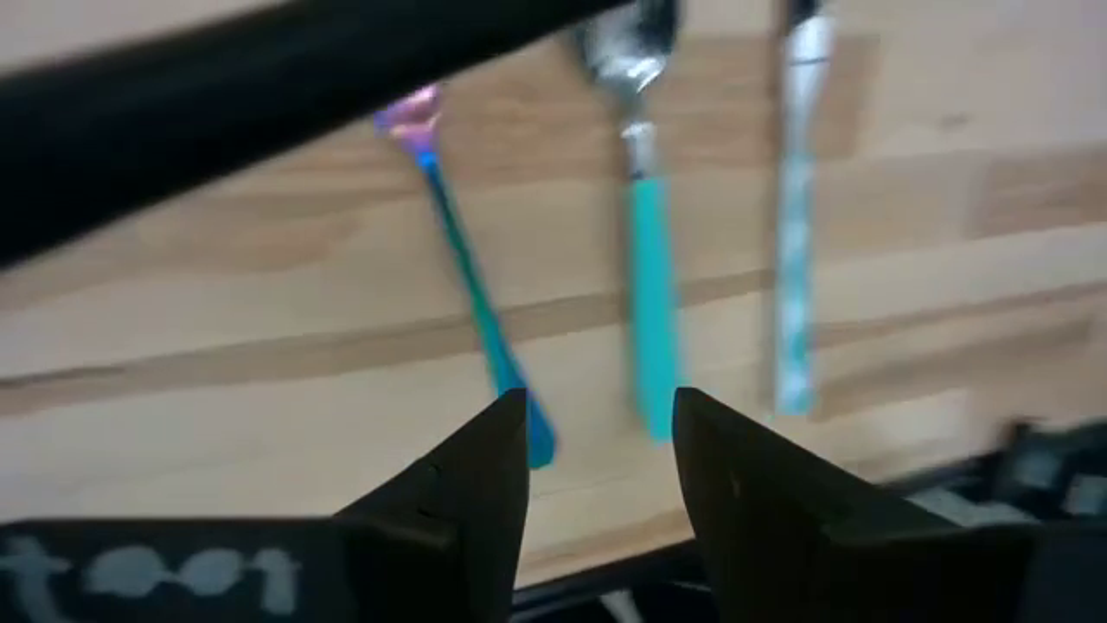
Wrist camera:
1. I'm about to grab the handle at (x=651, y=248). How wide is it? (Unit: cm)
roughly 1.8 cm
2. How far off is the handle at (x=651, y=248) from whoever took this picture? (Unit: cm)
roughly 21.9 cm
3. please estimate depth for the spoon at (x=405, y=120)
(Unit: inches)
roughly 7.3 in
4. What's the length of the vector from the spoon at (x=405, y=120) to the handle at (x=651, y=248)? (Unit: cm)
roughly 10.1 cm
